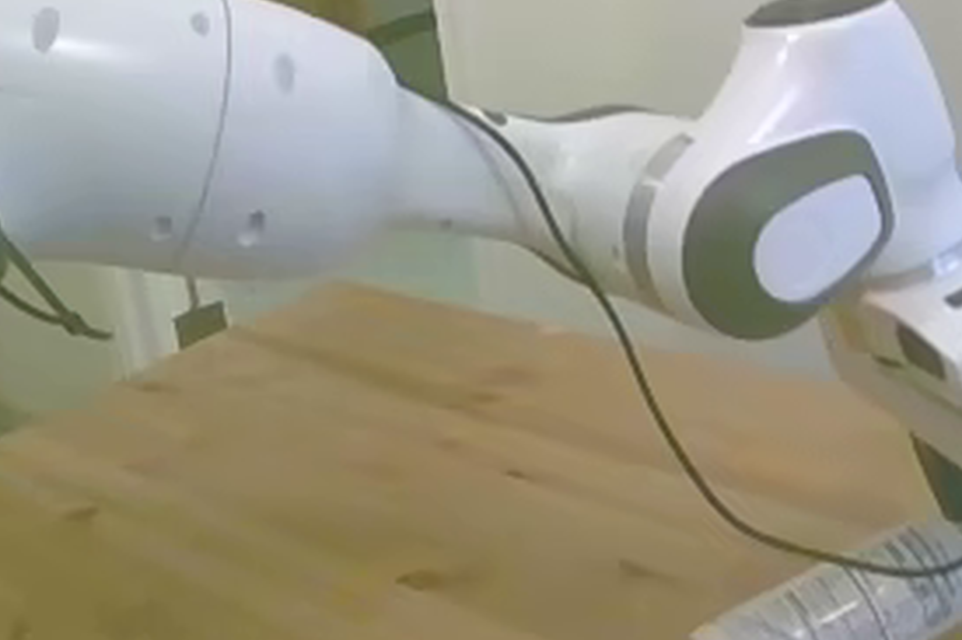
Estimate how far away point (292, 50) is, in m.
0.485
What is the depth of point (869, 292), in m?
0.660
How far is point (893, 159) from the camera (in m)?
0.632
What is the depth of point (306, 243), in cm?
49.5
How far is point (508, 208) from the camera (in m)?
0.667
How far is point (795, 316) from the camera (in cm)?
60.0
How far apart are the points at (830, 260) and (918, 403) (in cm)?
15.6
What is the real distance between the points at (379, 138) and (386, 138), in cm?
0.5
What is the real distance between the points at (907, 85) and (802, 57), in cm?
5.3
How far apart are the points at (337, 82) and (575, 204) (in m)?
0.207
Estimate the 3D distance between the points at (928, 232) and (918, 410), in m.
0.121
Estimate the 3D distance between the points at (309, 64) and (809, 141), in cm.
23.3
